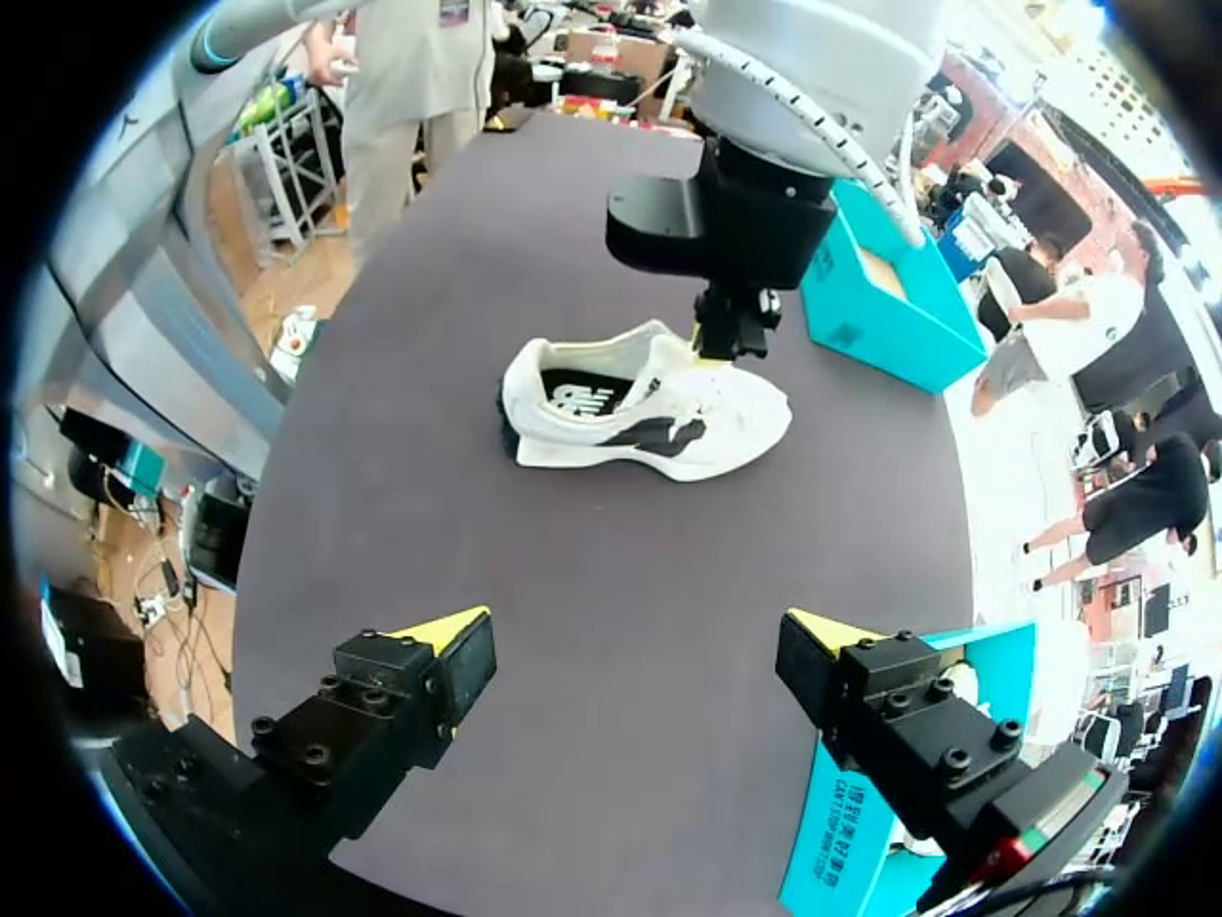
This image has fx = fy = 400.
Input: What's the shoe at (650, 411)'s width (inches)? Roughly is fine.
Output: 5 inches
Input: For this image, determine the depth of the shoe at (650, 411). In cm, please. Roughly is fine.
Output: 32 centimeters
